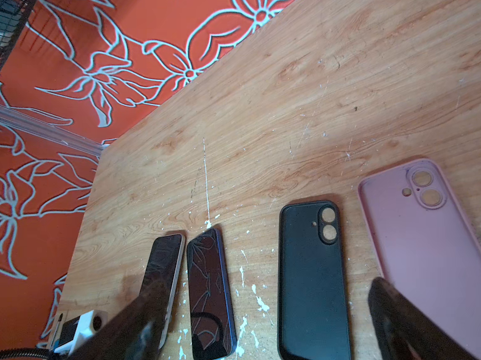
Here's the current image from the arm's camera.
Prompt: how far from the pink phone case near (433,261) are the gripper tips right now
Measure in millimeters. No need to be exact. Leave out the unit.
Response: 160

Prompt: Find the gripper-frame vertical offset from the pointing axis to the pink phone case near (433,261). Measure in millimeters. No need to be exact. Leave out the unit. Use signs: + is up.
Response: -55

